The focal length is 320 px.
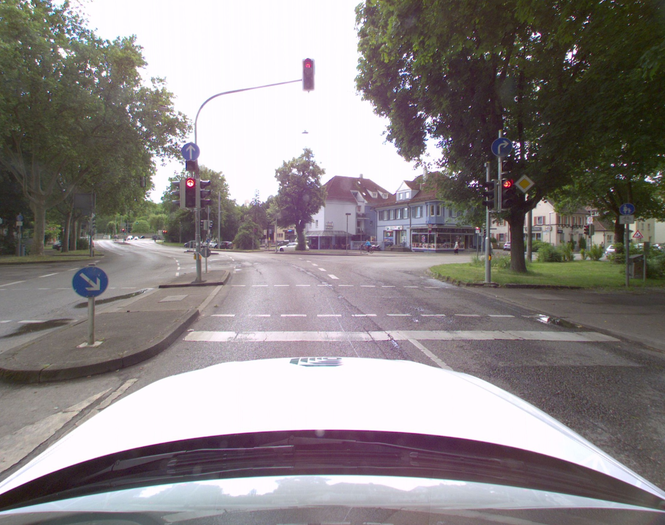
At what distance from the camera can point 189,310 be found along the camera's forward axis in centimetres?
607

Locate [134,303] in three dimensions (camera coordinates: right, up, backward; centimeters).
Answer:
(-486, -99, -757)

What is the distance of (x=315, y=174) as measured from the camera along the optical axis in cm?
3372

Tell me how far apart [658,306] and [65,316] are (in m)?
13.3

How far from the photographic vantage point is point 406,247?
4828 cm

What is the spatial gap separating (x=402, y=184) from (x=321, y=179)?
59.1ft

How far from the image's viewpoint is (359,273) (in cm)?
1426

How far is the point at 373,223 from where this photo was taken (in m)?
61.6

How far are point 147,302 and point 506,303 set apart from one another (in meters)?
8.71

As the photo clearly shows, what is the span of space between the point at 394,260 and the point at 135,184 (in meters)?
28.1

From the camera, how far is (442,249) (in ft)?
146

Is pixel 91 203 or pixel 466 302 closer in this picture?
pixel 466 302

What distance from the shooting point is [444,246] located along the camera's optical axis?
44.6 metres

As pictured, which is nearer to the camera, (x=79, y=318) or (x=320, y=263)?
(x=79, y=318)

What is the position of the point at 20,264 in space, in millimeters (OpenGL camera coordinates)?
(-19484, -158, -18664)

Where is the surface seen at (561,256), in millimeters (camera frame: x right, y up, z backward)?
(18177, 608, -26814)

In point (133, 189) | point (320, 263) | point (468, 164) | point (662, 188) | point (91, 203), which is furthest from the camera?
point (133, 189)

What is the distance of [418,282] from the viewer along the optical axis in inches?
467

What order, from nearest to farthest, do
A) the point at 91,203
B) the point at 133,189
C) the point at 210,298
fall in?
the point at 210,298, the point at 91,203, the point at 133,189

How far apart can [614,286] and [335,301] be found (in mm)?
10417

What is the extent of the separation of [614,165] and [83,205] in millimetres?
32277

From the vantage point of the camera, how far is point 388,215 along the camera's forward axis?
52308mm

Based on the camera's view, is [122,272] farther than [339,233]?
No
